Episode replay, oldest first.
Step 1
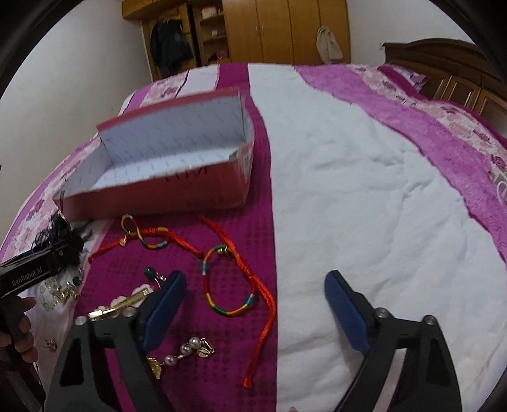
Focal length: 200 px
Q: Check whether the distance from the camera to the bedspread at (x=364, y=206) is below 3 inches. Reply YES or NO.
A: NO
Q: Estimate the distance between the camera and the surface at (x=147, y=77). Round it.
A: 81 inches
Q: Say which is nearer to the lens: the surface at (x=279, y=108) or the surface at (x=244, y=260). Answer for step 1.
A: the surface at (x=244, y=260)
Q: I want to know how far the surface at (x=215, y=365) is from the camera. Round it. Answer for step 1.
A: 3 inches
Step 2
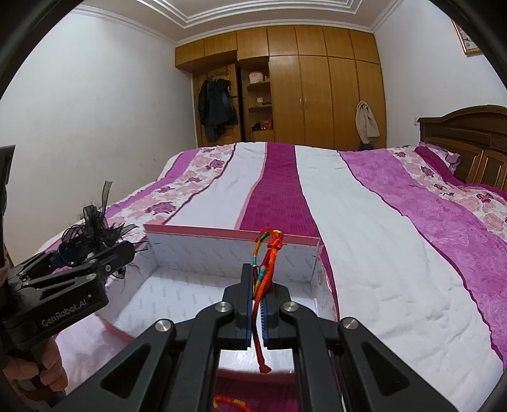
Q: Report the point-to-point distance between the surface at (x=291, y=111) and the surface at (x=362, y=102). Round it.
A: 39 inches
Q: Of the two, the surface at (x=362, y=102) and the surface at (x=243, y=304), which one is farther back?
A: the surface at (x=362, y=102)
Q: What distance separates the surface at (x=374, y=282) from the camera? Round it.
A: 10 inches
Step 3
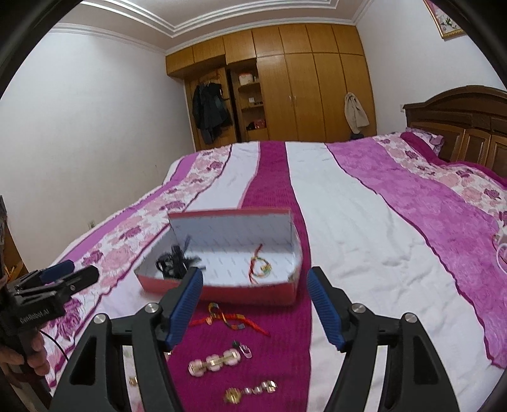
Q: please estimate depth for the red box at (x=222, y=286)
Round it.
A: 10 inches
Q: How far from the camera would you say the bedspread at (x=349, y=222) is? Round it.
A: 16 inches
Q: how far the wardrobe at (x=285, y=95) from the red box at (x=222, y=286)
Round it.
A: 104 inches
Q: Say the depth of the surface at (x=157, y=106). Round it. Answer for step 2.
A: 76 inches
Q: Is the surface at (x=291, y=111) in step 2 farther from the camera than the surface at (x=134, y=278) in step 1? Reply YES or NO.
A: YES
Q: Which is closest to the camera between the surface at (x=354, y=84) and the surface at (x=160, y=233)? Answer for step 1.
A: the surface at (x=160, y=233)
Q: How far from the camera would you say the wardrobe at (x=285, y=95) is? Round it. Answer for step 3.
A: 86 inches
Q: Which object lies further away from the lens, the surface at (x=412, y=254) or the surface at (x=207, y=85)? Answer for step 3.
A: the surface at (x=207, y=85)
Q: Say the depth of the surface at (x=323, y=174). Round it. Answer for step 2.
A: 34 inches
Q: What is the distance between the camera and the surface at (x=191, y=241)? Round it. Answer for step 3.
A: 17 inches
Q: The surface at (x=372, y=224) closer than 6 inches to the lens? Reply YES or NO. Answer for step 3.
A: NO
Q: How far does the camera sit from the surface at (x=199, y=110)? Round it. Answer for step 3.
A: 108 inches
